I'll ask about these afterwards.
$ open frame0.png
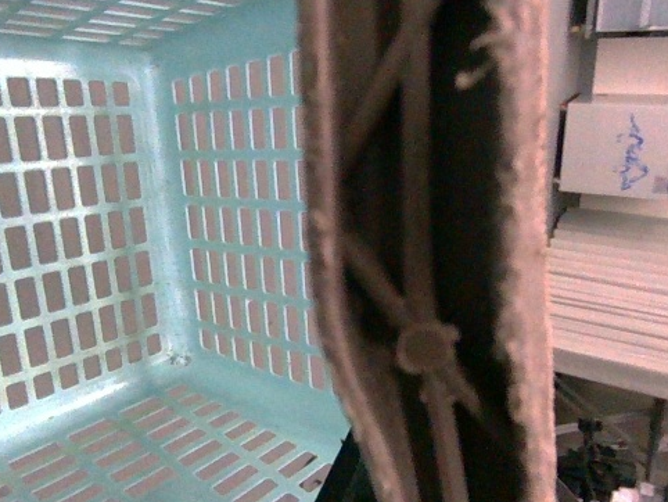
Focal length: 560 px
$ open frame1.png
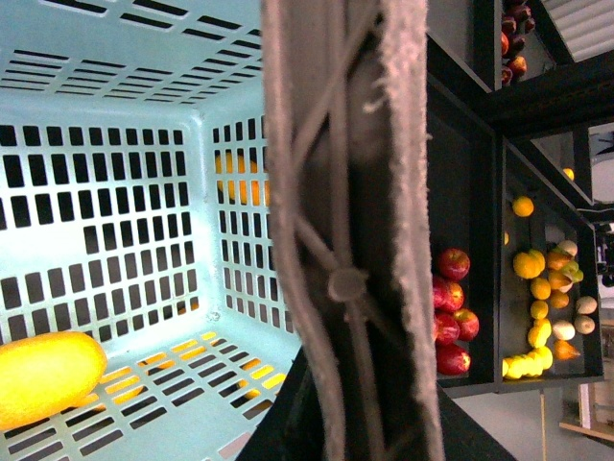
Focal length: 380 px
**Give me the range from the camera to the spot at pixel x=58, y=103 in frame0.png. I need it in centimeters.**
28.3 centimetres

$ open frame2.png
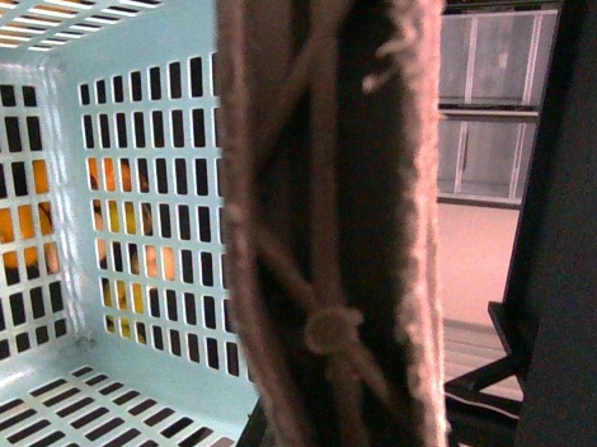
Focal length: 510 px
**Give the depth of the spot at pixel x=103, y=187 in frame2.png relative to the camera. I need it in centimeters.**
31.9 centimetres

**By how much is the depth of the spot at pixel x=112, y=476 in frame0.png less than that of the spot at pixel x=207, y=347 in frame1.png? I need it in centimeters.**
4.4 centimetres

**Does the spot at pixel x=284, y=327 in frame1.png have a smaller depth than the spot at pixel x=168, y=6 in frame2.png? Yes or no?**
no

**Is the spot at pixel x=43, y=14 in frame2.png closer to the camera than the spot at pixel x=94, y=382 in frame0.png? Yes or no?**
yes

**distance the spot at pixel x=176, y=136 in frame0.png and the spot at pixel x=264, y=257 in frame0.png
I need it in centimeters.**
8.6 centimetres

